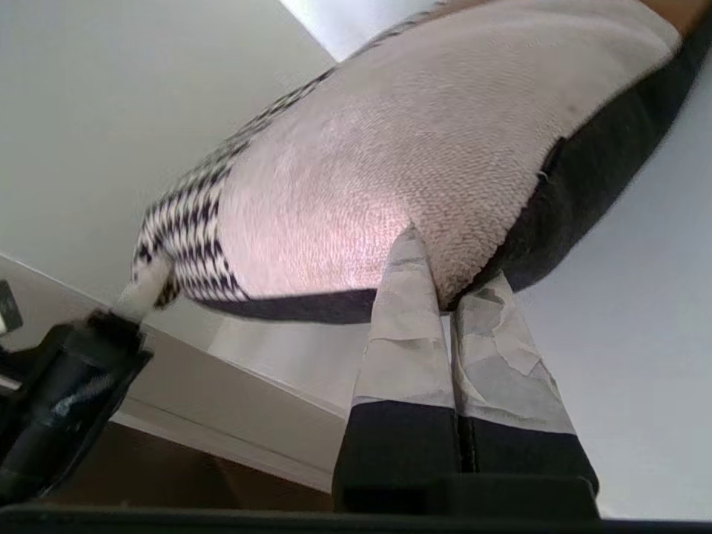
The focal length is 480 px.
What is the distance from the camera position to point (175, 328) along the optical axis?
2.155 feet

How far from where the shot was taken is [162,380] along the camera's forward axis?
0.64 m

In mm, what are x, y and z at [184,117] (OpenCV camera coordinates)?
(-213, -187, 617)

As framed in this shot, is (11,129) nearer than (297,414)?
Yes

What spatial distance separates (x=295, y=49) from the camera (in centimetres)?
70.2

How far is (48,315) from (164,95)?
28.7 cm

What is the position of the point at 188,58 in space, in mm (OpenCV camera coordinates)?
(-209, -261, 615)

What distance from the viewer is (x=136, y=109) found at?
1.915ft

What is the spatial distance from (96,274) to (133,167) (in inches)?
5.18

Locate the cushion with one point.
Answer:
(399, 171)

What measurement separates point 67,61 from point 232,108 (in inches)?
7.34

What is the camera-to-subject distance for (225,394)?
2.286 ft

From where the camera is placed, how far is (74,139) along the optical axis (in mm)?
548

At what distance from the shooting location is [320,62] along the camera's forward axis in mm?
721

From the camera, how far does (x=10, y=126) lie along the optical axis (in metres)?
0.51
